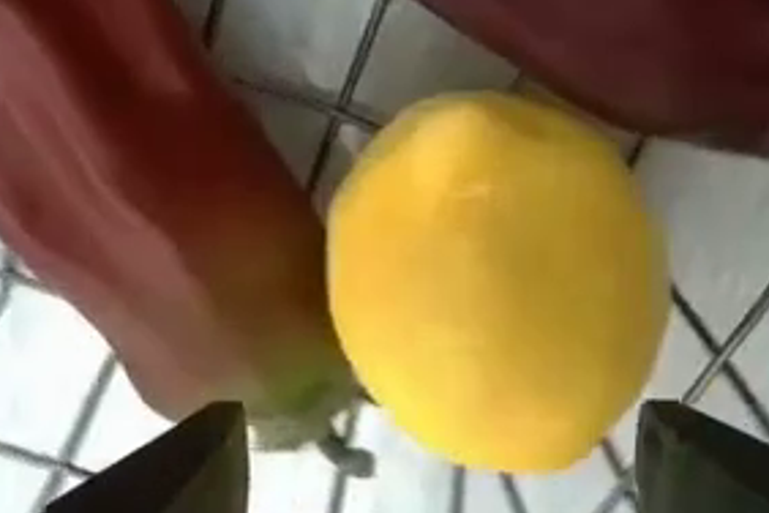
Q1. What's the small yellow round fruit located at column 494, row 238's width?
A1. 2.0 inches

